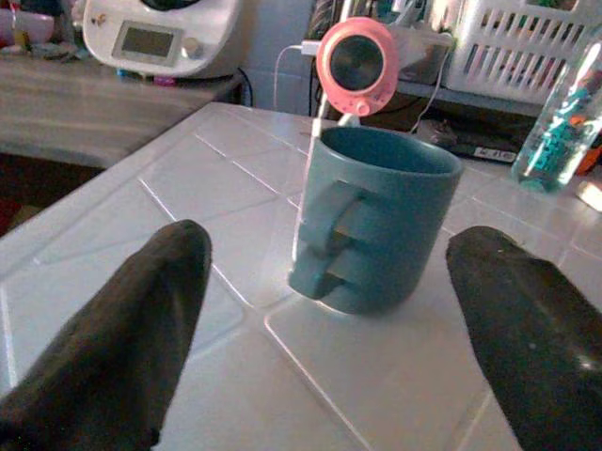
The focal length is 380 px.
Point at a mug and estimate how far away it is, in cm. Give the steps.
Location: (376, 221)
Endpoints: (302, 197), (433, 245)
Apparent size = √((433 - 302)² + (245 - 197)²) = 140 px
True size ≈ 7.5 cm
Distance from the camera = focal length · true size / apparent size = 380 · 7.5 / 140 = 20.4 cm
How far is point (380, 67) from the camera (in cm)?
57.6
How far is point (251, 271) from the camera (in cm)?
23.3
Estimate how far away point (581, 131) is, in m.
0.427
